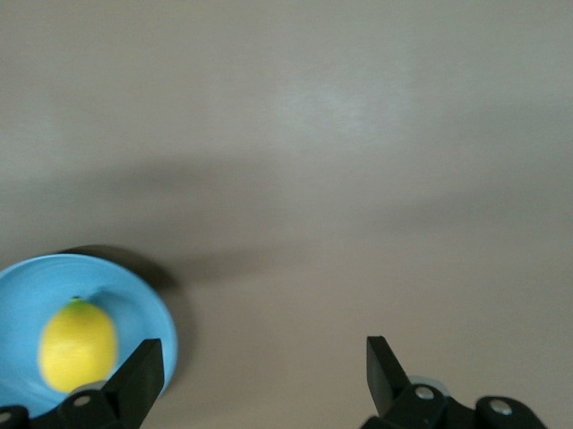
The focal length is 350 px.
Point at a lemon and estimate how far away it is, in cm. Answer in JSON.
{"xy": [77, 345], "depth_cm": 31.8}
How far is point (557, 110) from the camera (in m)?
0.376
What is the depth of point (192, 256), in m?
0.370
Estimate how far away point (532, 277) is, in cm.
41.6
